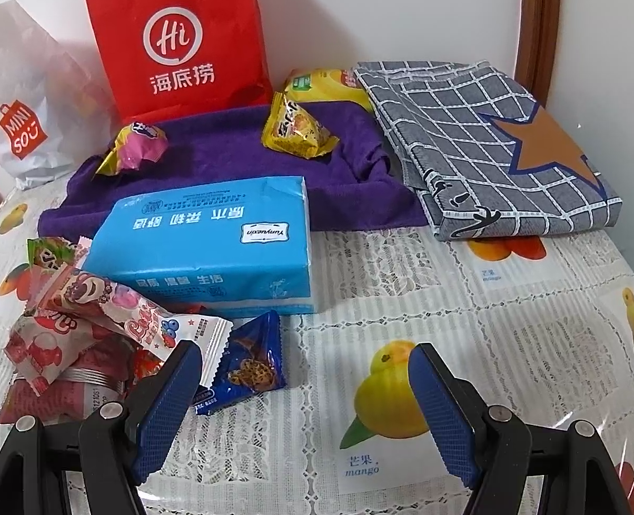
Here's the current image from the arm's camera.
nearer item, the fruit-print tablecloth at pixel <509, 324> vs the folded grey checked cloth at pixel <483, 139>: The fruit-print tablecloth.
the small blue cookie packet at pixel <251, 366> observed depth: 0.174 m.
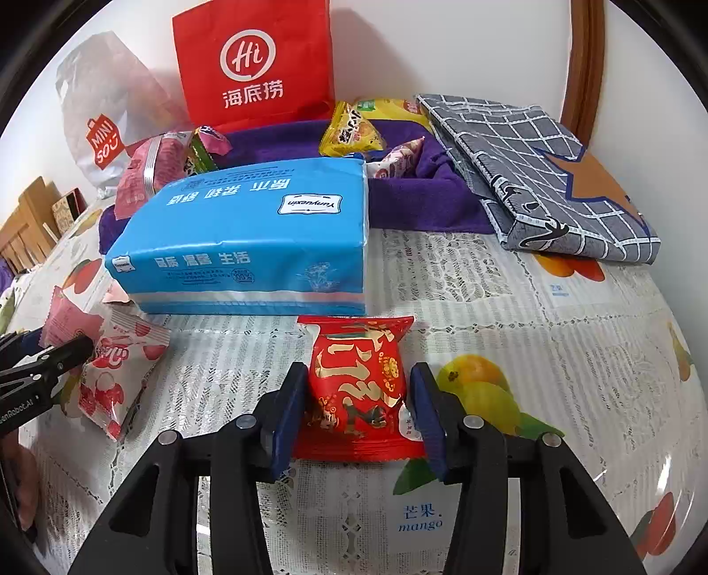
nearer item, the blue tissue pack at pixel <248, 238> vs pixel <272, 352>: The blue tissue pack at pixel <248, 238>.
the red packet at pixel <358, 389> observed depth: 0.099 m.
